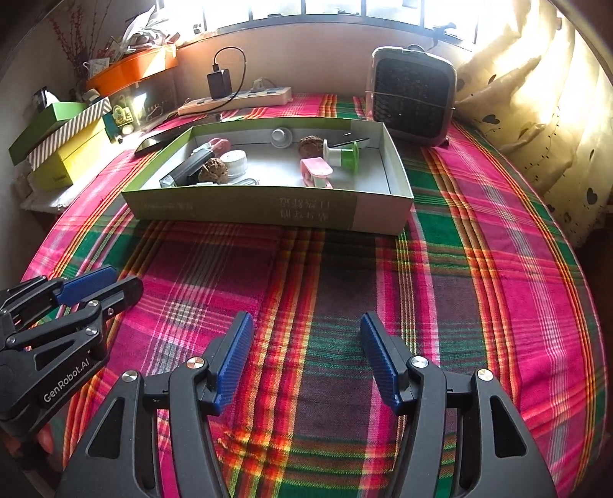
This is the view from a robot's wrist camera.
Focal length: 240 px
Between pixel (304, 162) and pixel (203, 293), which is nearer the lens? Answer: pixel (203, 293)
I want to know how far pixel (223, 451) is from the camera. Answer: 8.2 centimeters
Which of pixel (210, 402) or pixel (239, 256) is the shorter distance from the camera? Answer: pixel (210, 402)
Estimate the camera's range to pixel (256, 430). Answer: 9.1 centimeters
the camera and pixel (383, 249) more than 30 centimeters apart? Answer yes or no. Answer: no
